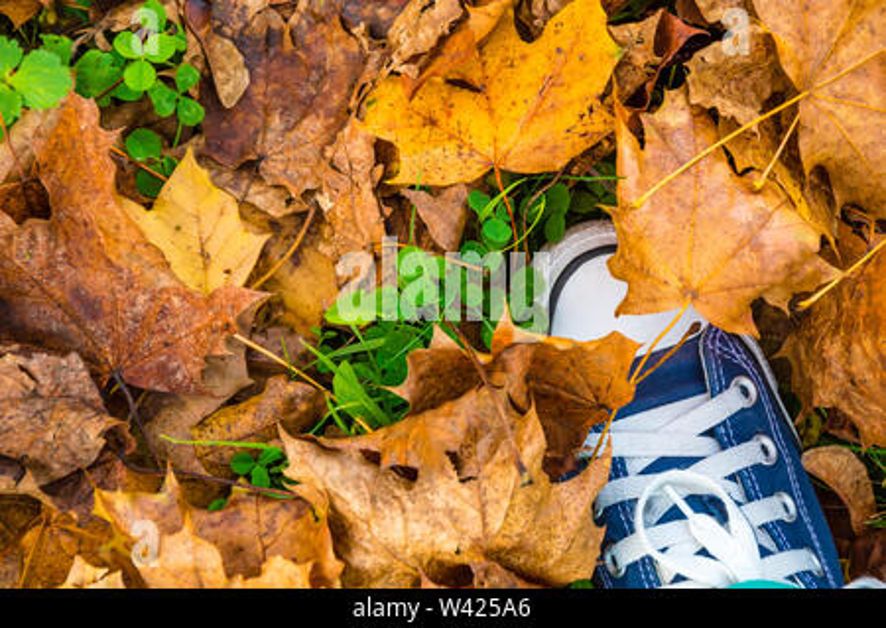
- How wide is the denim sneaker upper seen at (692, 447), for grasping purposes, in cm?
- I'd put it at 9.6 cm.
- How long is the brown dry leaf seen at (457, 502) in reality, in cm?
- It measures roughly 11.9 cm.
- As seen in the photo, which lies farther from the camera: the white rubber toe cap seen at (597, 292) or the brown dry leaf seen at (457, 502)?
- My answer is the white rubber toe cap.
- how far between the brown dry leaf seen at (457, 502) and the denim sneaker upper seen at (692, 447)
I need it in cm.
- That's roughly 14.4 cm.
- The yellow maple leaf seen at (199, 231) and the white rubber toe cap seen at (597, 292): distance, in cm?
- Approximately 18.7 cm.
